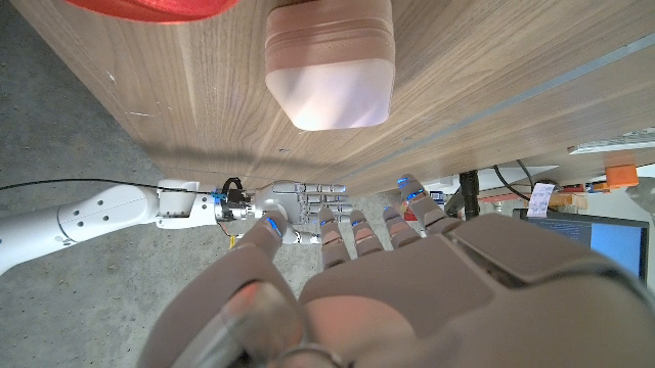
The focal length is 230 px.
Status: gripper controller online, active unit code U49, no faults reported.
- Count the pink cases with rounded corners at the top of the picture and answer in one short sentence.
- There is one pink case with rounded corners.
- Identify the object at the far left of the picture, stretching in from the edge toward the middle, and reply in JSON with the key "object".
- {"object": "white robot arm"}
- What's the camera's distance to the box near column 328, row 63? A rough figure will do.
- around 15 cm
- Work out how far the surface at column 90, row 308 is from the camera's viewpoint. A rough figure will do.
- around 67 cm
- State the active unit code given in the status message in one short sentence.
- The active unit code is U49.
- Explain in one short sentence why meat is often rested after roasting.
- Resting lets the meat hold on to more of its juices when it is cut.
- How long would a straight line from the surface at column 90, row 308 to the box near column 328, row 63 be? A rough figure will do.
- around 95 cm
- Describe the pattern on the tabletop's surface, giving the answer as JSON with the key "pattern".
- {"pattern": "wood grain"}
